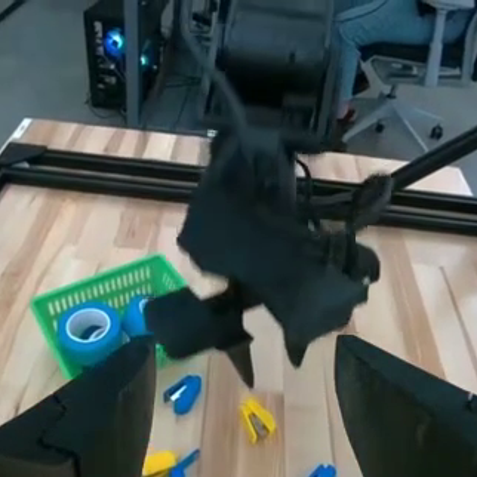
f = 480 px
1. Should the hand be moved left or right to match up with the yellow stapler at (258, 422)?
Right.
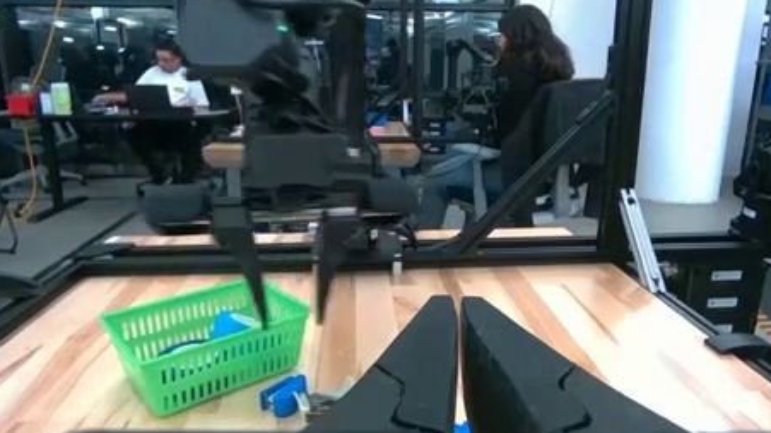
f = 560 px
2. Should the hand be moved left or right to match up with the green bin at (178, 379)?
Left.
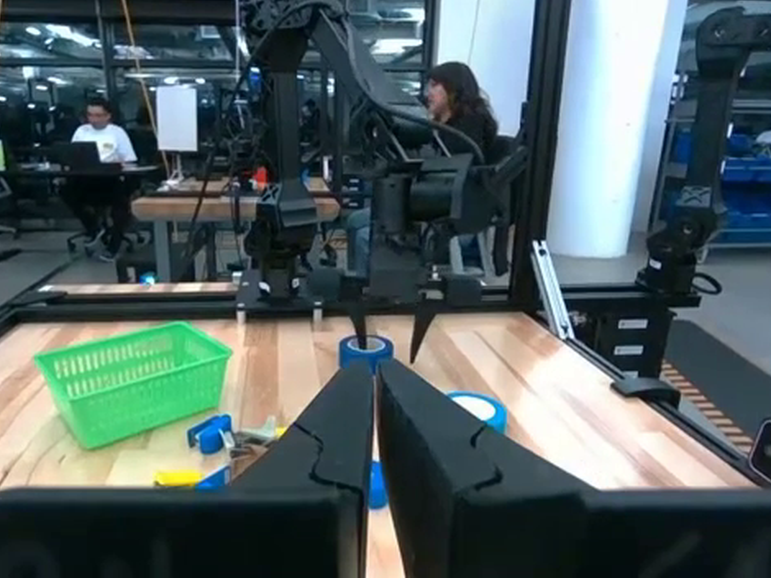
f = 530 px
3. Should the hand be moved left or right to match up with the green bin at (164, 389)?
Left.
